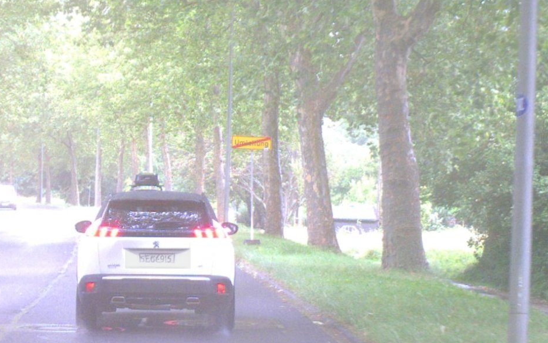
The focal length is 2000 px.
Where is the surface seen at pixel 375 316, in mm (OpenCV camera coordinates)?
(1166, 1654, 23061)

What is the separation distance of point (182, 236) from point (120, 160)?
1041 millimetres

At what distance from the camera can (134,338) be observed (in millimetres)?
21016

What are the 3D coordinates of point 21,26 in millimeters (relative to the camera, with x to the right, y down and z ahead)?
(-8803, -5032, 69834)

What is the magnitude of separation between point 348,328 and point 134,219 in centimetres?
342

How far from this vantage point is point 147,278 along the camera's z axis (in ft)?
69.3

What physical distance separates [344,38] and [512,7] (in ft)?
44.3

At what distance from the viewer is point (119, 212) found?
21115 millimetres

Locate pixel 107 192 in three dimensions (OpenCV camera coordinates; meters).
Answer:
(-1.77, 0.23, 21.26)

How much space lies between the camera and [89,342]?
20.4m

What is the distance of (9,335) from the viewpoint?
20.6 m

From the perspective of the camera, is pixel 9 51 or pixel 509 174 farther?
pixel 9 51

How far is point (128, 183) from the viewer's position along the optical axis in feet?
69.6

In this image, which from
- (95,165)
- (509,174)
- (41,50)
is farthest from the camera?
(41,50)

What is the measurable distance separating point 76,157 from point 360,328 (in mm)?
3911

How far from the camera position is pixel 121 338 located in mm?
21065

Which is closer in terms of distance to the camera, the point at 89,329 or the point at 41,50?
the point at 89,329

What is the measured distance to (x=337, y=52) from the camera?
1871 inches

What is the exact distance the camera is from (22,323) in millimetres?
22678

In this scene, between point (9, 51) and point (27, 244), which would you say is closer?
point (27, 244)

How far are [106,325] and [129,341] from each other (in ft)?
1.66

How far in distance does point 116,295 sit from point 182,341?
960 mm

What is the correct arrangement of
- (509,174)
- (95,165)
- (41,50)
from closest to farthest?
(95,165) < (509,174) < (41,50)
